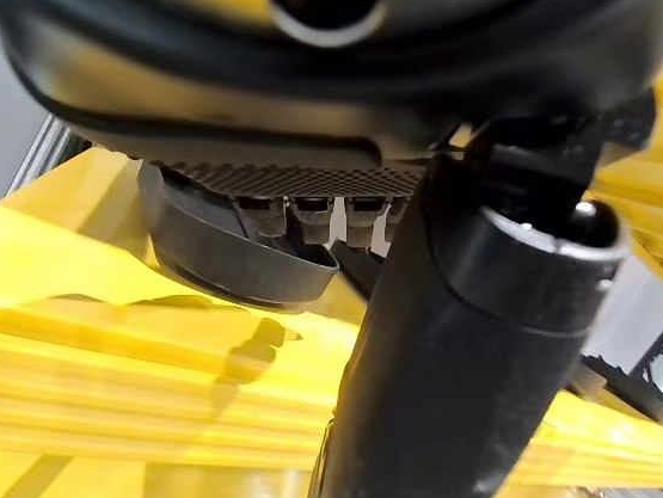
Along the optical axis, point (84, 346) is offset behind point (378, 139) by 7.4cm.
The depth of point (201, 364) is 14.8cm.
Of point (411, 342) and point (25, 398), nearest the camera position is point (411, 342).
The range from the camera to point (493, 321) is 5.9cm.
Point (441, 158) lies at roughly 6.2cm from the camera.
The straight-line distance between point (201, 364) and point (411, 342) is 10.9cm.
